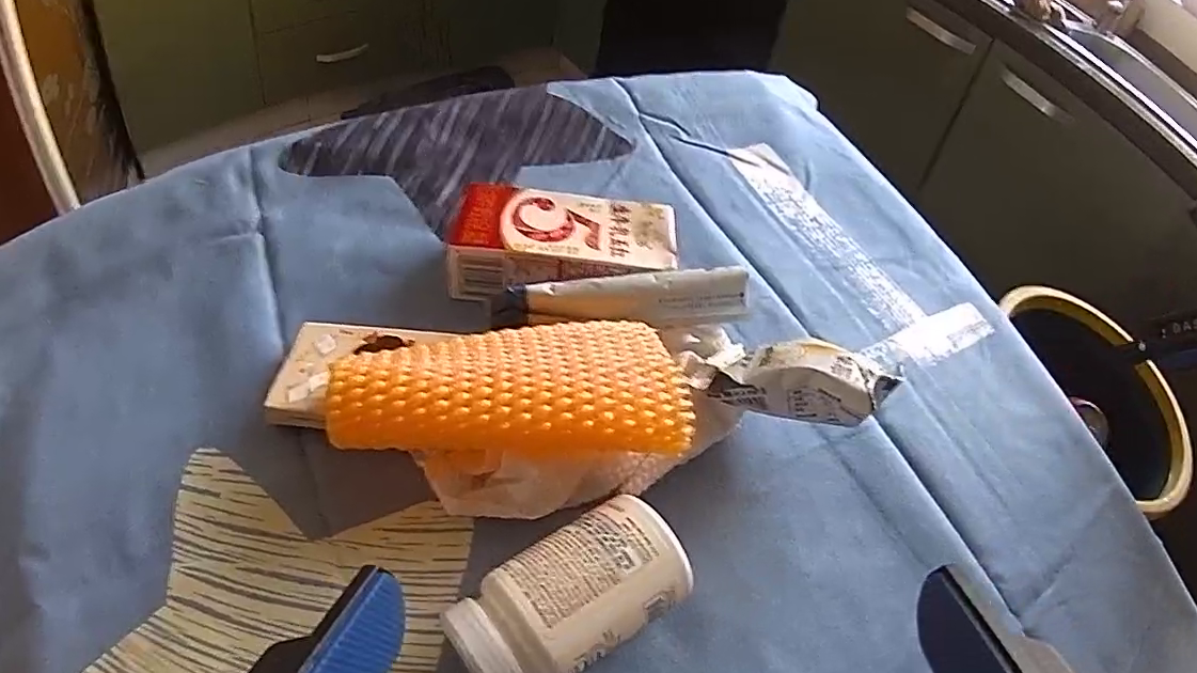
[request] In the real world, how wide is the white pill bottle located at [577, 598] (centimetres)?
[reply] The white pill bottle located at [577, 598]: about 4.6 centimetres.
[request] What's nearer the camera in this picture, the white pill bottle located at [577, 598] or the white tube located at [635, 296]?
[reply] The white pill bottle is closer to the camera.
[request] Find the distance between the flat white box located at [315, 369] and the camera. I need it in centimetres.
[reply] About 27.1 centimetres.
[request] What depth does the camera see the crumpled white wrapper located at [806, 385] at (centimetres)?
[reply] About 26.8 centimetres.
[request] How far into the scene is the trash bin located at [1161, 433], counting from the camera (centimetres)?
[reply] It's roughly 47.7 centimetres from the lens.
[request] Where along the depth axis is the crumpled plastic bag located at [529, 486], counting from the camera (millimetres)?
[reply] 252 millimetres, roughly.
